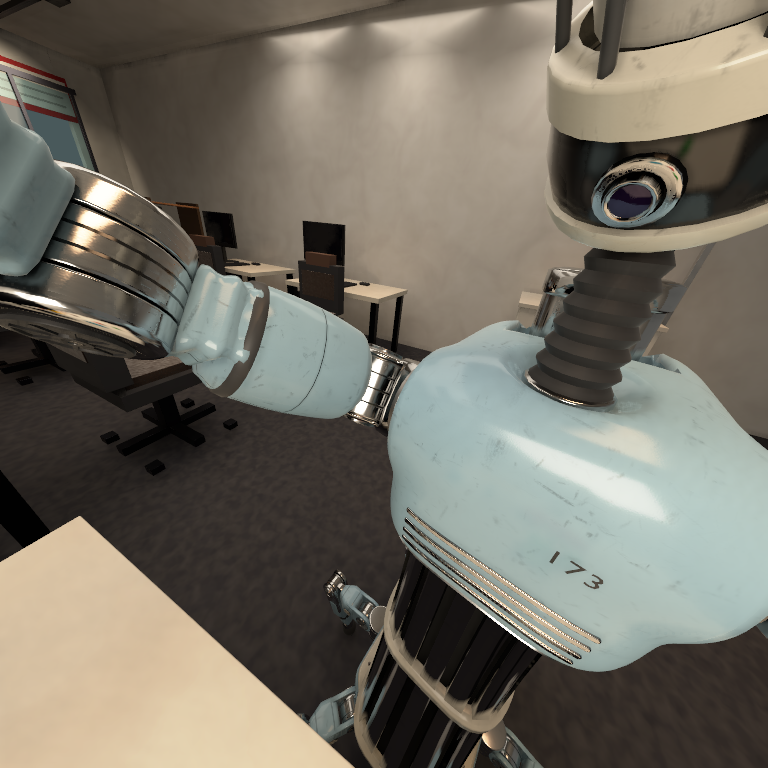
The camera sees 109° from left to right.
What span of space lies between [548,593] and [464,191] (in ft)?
10.581

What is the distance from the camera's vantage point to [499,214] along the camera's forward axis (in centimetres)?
258.5

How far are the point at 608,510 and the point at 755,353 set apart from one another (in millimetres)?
3524

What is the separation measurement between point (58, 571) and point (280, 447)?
132.0 cm

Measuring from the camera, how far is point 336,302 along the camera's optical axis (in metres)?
2.458

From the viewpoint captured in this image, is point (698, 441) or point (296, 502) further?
point (296, 502)

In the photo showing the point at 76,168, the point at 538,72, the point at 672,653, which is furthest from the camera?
the point at 538,72

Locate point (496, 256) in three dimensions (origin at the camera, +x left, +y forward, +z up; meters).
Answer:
(-1.134, 2.731, 1.285)

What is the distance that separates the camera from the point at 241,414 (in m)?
1.988

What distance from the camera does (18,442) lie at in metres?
1.571

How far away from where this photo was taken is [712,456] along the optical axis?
0.176 metres

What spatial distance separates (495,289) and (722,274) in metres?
1.648

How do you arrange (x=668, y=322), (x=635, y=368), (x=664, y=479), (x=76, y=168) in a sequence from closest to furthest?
(x=76, y=168) → (x=664, y=479) → (x=635, y=368) → (x=668, y=322)

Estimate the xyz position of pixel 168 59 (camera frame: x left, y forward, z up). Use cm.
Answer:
(275.4, 346.3, 414.7)

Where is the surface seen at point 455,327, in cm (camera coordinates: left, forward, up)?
(-84.3, 319.7, 66.6)

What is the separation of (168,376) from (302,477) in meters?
0.865

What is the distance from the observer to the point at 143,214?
162mm

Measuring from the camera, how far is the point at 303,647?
3.022 ft

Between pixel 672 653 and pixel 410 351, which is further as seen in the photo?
pixel 410 351

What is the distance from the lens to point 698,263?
2.032 meters

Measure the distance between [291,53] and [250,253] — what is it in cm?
223.0

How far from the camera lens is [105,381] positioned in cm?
113.7

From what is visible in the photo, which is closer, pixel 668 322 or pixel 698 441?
pixel 698 441
